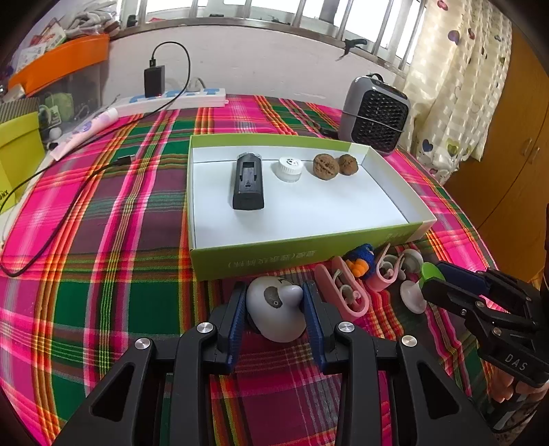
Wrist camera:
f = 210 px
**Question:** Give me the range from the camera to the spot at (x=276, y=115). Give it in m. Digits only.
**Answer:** 0.371

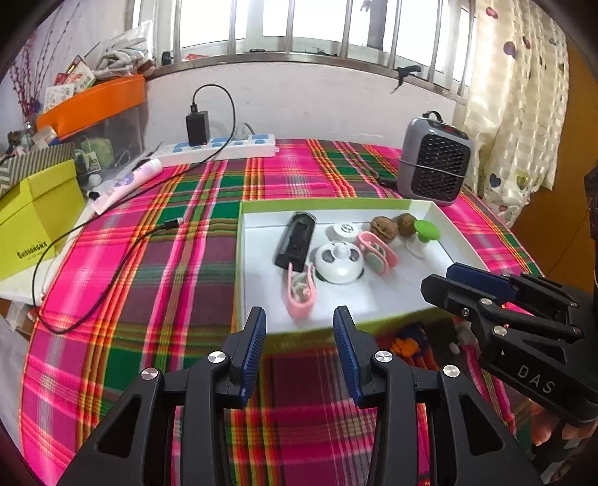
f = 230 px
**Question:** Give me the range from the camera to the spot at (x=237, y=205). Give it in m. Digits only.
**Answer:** 0.280

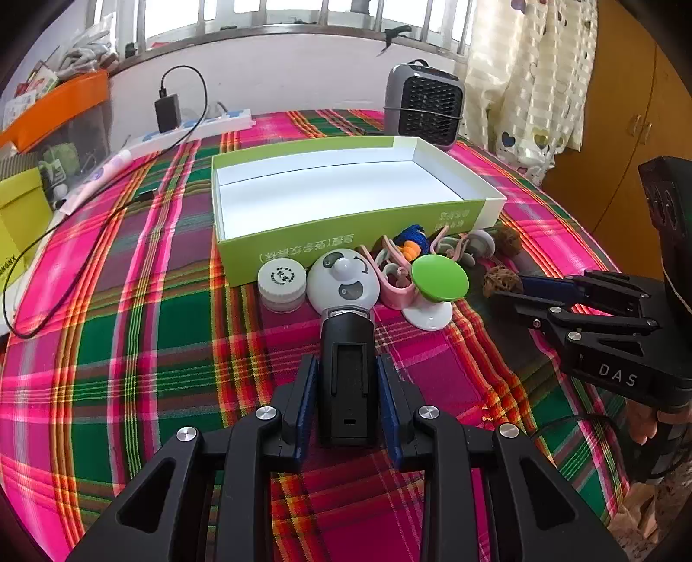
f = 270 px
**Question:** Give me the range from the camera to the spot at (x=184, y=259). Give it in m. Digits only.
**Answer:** 0.167

